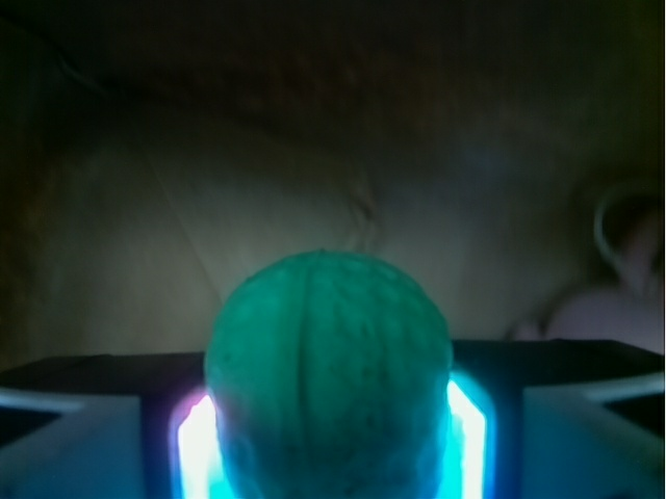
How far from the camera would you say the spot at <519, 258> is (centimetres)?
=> 10.9 centimetres
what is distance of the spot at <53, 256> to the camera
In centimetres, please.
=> 10.9 centimetres
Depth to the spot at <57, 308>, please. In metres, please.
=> 0.107 metres
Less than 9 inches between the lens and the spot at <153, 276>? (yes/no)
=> yes
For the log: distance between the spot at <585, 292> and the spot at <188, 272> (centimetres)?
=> 13.0 centimetres
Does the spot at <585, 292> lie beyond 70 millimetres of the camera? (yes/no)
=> yes
